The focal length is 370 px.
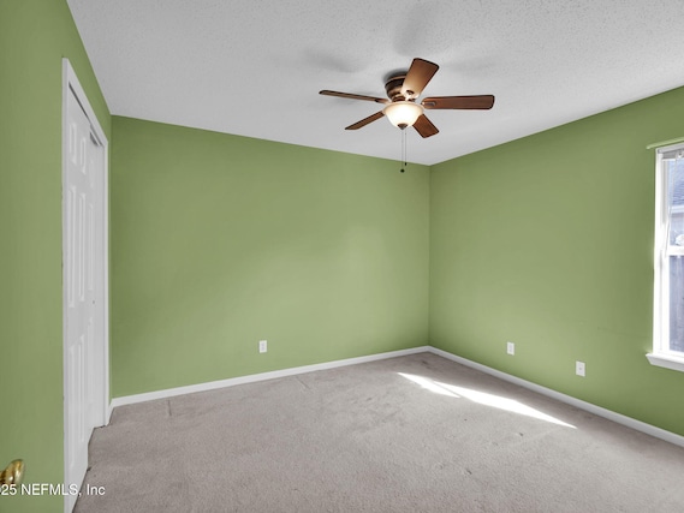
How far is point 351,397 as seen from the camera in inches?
129

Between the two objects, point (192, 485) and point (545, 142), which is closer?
point (192, 485)

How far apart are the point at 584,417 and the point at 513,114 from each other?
96.5 inches

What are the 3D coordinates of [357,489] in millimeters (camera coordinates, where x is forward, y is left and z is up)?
(2043, -89, -1284)

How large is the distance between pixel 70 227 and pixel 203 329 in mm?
1783

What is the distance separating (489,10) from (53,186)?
2018mm

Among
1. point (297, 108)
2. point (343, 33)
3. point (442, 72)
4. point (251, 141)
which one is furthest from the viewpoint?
point (251, 141)

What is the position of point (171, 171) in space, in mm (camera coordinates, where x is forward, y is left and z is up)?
(3307, 1486, 746)

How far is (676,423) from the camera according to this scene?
95.3 inches

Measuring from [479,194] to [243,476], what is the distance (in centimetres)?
335

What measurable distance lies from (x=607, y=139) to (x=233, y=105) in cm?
288

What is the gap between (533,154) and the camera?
3.37 metres

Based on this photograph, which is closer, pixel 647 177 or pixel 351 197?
pixel 647 177

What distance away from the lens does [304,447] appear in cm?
247

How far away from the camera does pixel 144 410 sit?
305 cm

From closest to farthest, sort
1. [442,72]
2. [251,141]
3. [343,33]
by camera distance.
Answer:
[343,33] → [442,72] → [251,141]

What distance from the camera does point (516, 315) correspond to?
3567 millimetres

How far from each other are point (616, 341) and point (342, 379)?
2380 mm

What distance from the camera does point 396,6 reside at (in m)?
1.70

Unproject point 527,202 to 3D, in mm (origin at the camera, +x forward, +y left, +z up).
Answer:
(3440, -1753, 512)

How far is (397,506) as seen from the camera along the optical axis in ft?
6.24

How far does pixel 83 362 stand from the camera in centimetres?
216

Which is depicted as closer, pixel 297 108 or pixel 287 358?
pixel 297 108
